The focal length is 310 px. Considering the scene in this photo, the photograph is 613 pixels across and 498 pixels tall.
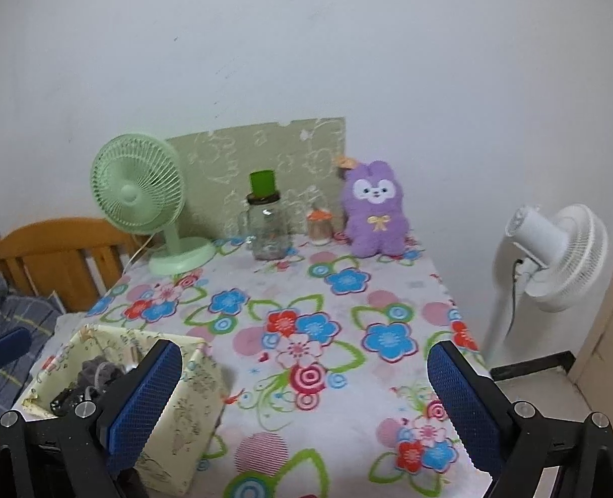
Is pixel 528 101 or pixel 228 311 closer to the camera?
pixel 228 311

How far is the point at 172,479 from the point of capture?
7.91 inches

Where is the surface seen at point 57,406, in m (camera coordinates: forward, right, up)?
(0.226, -0.277, -0.173)

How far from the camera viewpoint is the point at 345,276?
0.579m

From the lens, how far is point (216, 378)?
315 mm

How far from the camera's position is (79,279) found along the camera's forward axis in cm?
86.1

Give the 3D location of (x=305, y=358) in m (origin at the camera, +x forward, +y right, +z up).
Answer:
(0.400, -0.001, -0.147)

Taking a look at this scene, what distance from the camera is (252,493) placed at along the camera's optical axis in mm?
228

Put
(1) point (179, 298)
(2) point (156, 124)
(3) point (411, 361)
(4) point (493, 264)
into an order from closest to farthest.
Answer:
(3) point (411, 361)
(1) point (179, 298)
(2) point (156, 124)
(4) point (493, 264)

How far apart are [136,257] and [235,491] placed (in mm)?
730

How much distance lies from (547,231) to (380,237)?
16.24 inches

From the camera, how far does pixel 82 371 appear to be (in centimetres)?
26.7

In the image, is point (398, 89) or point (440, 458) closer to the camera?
point (440, 458)

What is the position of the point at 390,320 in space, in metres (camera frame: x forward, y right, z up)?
(0.453, 0.127, -0.108)

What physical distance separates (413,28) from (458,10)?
141mm

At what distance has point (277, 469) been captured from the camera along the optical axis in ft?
0.833

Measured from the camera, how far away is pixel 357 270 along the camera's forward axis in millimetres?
596

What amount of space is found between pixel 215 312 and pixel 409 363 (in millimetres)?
325

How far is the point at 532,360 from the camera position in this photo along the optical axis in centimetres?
99.0

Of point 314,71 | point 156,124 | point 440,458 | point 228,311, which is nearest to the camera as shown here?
point 440,458

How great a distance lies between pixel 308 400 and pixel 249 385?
78 millimetres

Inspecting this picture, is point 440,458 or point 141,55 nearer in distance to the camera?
point 440,458

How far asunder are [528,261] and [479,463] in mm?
741
